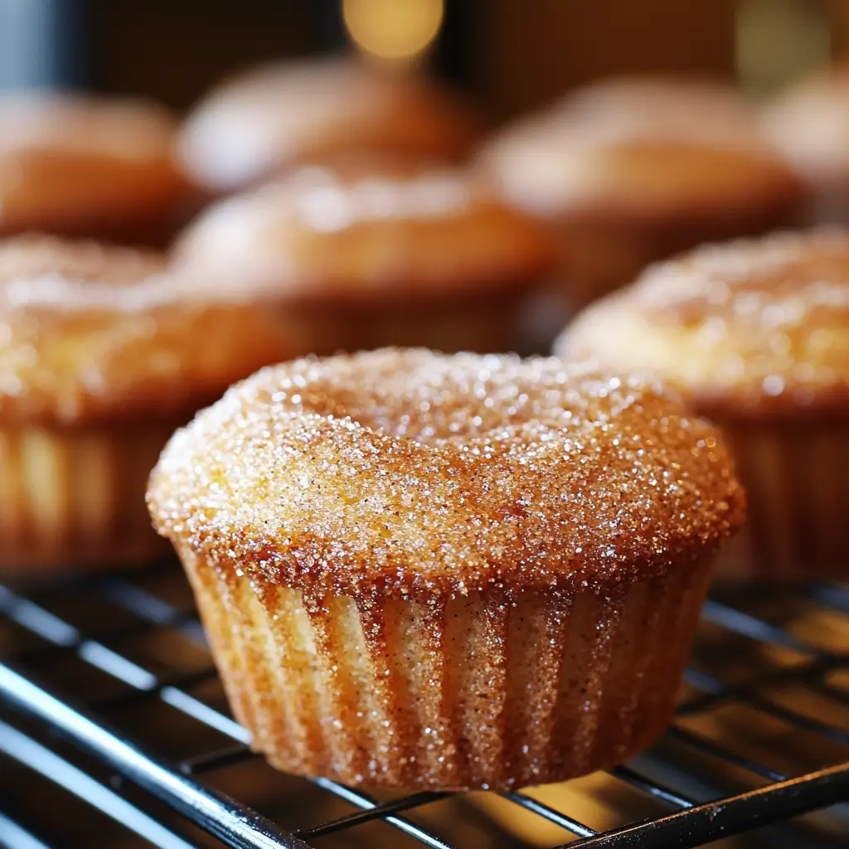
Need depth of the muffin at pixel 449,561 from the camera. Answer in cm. 25.9 centimetres
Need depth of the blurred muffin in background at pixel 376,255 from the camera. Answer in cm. 43.3 centimetres
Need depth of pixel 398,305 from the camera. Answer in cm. 43.8 centimetres
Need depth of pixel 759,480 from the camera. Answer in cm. 35.8 centimetres
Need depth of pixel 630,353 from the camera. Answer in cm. 35.2 centimetres
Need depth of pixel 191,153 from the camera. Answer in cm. 59.6 centimetres
